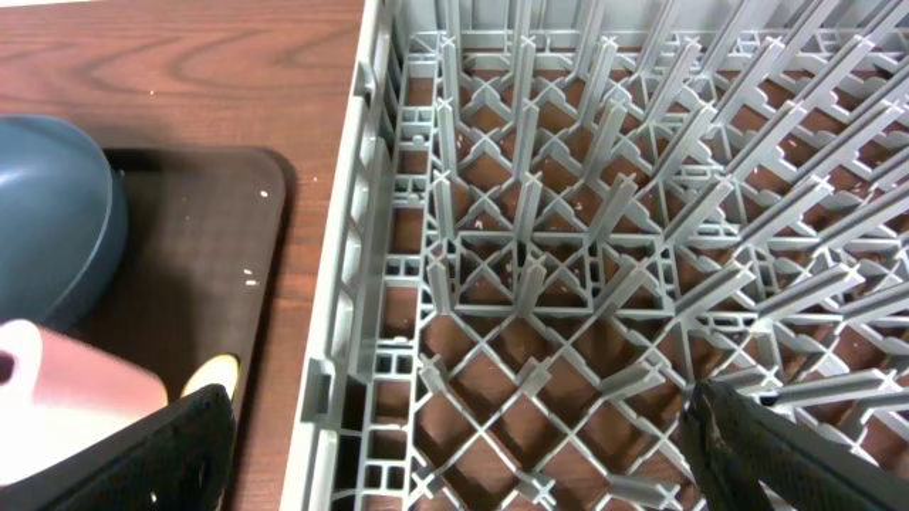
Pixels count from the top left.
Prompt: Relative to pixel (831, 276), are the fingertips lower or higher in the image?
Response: lower

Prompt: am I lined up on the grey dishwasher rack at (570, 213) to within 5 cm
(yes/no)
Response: no

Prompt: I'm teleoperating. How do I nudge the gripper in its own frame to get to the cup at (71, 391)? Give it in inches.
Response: left by 7.6 in; down by 3.5 in; forward by 4.3 in

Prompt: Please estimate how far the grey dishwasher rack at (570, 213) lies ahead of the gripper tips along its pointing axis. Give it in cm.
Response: 24.0 cm

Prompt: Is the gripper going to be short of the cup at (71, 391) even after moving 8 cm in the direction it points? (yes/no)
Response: yes

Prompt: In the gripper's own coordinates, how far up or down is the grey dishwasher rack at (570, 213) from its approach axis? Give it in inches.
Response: down by 1.6 in

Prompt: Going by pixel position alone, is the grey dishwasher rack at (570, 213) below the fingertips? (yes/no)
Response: no

